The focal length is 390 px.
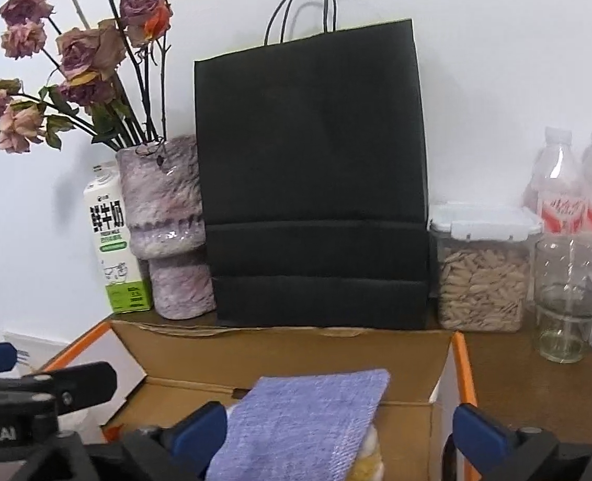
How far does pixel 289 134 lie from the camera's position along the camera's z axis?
1.299 feet

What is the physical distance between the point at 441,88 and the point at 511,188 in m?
0.150

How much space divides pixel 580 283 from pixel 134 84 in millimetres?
591

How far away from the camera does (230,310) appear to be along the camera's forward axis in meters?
0.474

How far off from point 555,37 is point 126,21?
1.587 ft

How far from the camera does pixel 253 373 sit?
12.88 inches

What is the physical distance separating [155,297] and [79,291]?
360mm

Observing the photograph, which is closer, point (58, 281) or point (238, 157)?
point (238, 157)

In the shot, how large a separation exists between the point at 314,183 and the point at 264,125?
84 mm

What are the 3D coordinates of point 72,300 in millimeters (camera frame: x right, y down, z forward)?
(-515, 111, 781)

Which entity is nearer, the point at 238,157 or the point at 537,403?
the point at 537,403

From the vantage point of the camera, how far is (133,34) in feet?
1.168

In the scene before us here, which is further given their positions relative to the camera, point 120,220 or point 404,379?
point 120,220

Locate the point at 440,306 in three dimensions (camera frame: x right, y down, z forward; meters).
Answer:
(0.155, 0.068, 0.394)

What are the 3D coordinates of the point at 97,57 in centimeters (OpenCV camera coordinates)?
(-21.8, -20.9, 35.1)

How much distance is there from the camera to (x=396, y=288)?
1.282ft

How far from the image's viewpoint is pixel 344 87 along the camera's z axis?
0.361 m

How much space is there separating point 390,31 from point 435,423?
0.342 m

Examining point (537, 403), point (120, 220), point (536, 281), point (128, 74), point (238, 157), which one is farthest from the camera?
point (120, 220)

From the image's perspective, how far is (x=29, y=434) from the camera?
89mm

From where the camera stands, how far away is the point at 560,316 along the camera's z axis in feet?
1.013

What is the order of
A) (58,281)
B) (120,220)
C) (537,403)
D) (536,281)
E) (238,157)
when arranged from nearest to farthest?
1. (537,403)
2. (536,281)
3. (238,157)
4. (120,220)
5. (58,281)

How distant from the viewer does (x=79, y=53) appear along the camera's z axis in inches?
13.25
